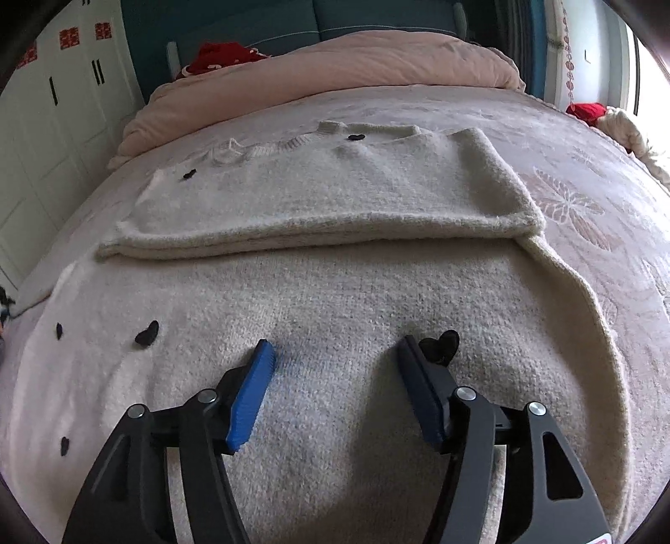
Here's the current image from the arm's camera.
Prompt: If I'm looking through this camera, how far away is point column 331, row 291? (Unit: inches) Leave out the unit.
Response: 5.4

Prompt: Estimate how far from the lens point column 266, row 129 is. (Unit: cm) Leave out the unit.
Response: 40.8

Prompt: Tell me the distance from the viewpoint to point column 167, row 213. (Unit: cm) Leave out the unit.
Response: 23.9

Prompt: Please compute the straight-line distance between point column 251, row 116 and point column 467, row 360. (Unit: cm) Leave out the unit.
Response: 69.3

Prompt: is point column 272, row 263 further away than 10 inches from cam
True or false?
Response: False.

